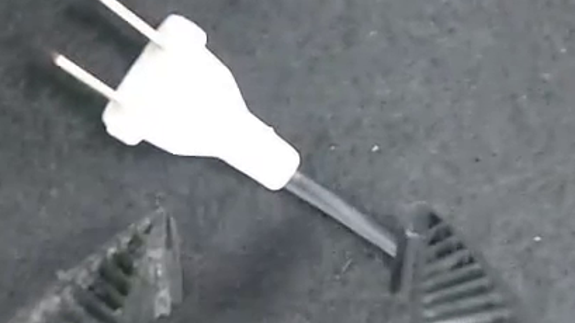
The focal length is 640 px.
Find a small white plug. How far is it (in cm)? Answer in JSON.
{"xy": [179, 103], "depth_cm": 11.8}
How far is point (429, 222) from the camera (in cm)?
11.9
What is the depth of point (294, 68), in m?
0.13
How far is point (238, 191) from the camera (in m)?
0.14
